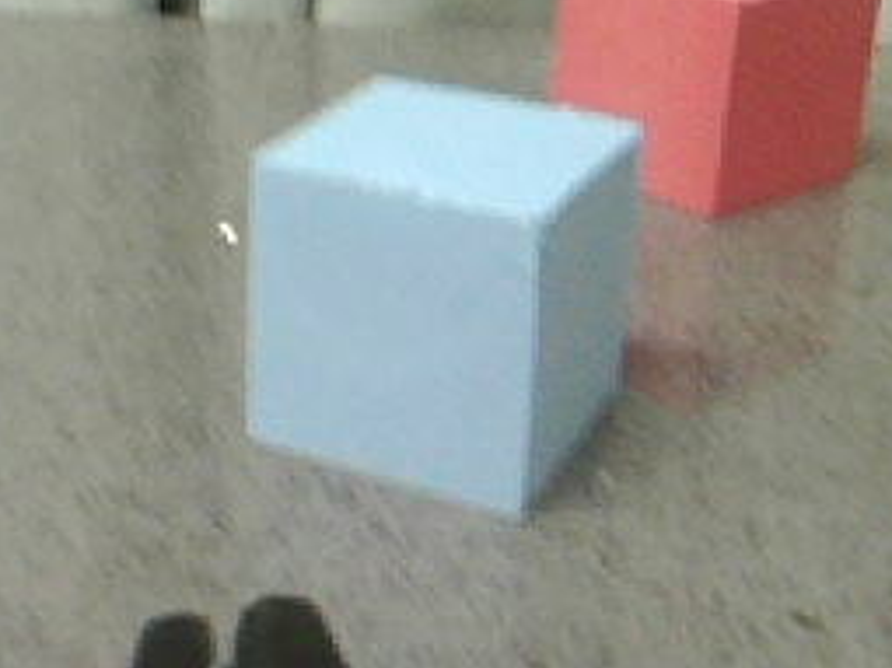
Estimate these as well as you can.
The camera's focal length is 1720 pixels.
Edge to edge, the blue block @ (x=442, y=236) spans 3.1 inches.
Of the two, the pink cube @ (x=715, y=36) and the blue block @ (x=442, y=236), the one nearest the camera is the blue block.
